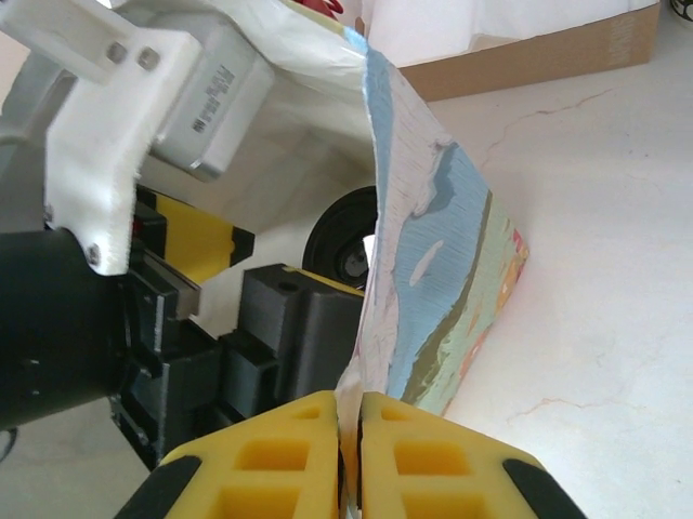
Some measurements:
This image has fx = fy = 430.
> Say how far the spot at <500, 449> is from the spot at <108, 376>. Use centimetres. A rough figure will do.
11 cm
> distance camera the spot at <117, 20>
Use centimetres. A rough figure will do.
12 cm
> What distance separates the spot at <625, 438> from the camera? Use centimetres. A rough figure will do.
26 cm
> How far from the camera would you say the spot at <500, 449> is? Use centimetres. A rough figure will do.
7 cm
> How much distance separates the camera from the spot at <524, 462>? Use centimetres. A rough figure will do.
6 cm
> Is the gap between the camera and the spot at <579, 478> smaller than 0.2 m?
no
